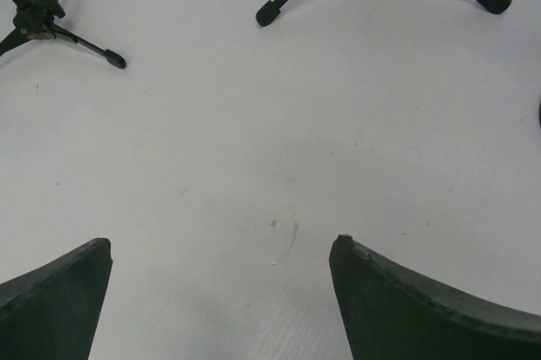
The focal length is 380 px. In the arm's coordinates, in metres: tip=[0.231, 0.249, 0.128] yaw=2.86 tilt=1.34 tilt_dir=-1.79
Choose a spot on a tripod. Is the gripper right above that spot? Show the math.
Tripod: pixel (34, 23)
Going straight down, the gripper lands at: (269, 299)
Offset right in the image ≈ -0.228 m
Offset up in the image ≈ 0.292 m
Image right, in the arm's axes = (cos(yaw), sin(yaw)) = (cos(2.86), sin(2.86)) = (-0.961, 0.278)
Image up, in the arm's axes = (-sin(yaw), cos(yaw)) = (-0.278, -0.961)
Move = offset right × image right + offset up × image up = -0.228 × (-0.961, 0.278) + 0.292 × (-0.278, -0.961) = (0.138, -0.344) m
Target = tip + move = (0.231, 0.249) + (0.138, -0.344) = (0.369, -0.095) m
Distance to move = √(0.138² + (-0.344)²) = 0.371 m
Lined up (within 0.02 m)? 0.371 ≥ 0.02, so no
